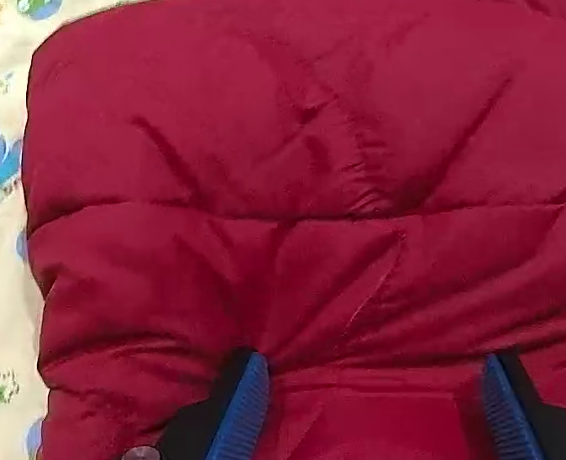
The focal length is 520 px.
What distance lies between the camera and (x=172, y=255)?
0.122m

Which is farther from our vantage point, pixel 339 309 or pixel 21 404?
pixel 21 404

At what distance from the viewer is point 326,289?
124 millimetres

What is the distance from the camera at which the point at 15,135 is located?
9.16 inches

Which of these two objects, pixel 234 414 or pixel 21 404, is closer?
pixel 234 414

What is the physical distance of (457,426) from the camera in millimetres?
113

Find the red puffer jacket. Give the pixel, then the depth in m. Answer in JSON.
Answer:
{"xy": [408, 160], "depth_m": 0.124}

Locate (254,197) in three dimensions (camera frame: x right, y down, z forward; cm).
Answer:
(-0.7, -0.8, 12.8)

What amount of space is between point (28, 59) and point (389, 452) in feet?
0.858

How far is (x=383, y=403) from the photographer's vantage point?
12.1 cm

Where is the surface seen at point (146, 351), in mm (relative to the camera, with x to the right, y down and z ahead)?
(-32, 28, 118)

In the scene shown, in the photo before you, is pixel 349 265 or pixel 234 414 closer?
pixel 234 414

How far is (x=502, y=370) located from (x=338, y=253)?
0.152 feet

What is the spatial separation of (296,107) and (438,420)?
0.084m

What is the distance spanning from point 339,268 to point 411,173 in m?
0.029

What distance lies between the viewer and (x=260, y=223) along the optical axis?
5.09 inches

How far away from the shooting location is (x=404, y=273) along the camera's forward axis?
0.121 meters

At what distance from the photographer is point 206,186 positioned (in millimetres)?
128
